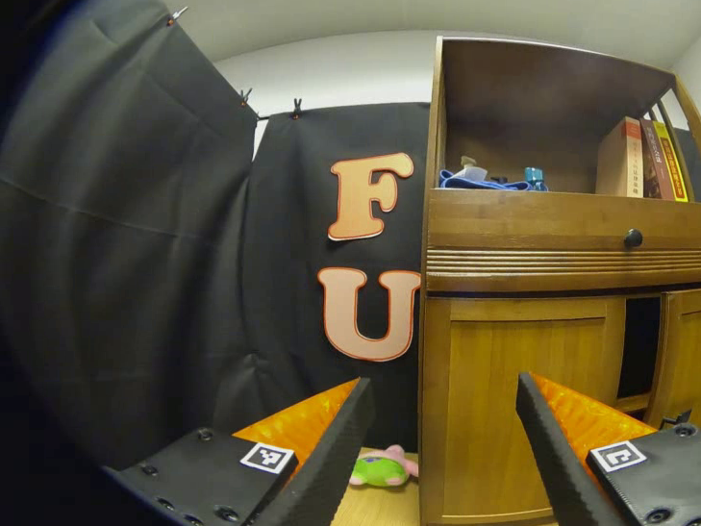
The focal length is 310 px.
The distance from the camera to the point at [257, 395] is 88.9 centimetres.
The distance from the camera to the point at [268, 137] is 113.6 centimetres.
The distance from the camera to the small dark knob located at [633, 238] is 26.5 centimetres.
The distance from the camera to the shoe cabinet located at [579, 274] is 29.8 centimetres.
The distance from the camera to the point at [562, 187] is 66.0 centimetres.
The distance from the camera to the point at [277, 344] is 96.3 centimetres.
